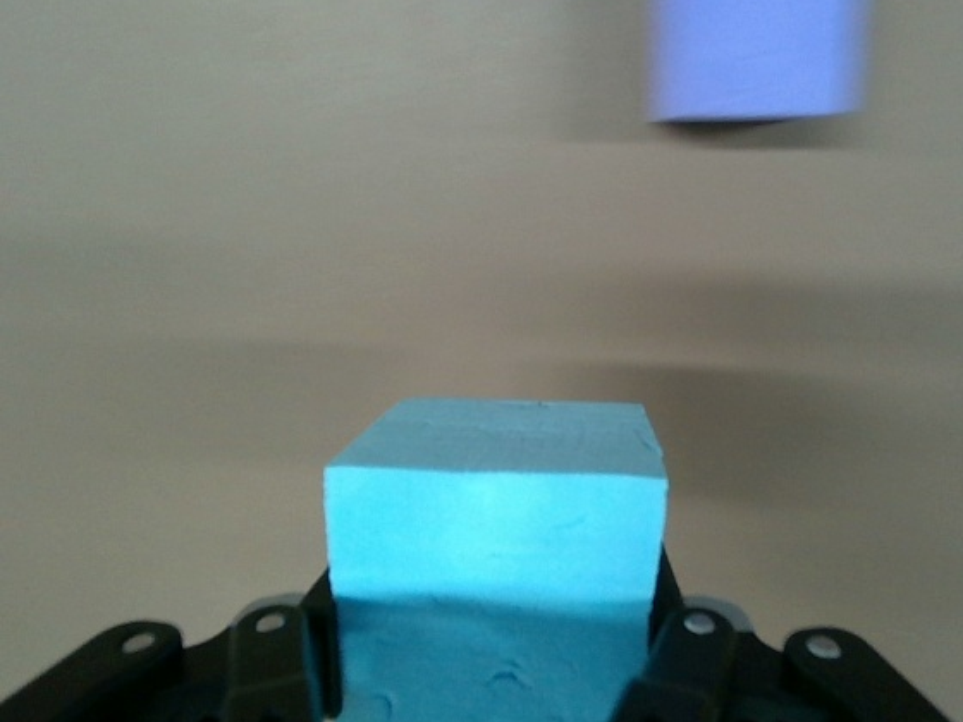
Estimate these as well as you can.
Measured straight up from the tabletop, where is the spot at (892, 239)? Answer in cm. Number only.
0.0
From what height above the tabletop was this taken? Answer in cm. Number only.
30.8
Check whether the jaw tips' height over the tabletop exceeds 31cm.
no
